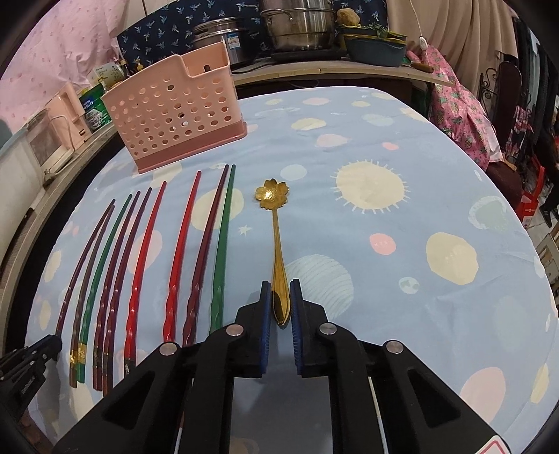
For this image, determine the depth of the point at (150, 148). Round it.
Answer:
about 0.26 meters
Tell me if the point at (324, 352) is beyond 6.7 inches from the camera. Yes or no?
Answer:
no
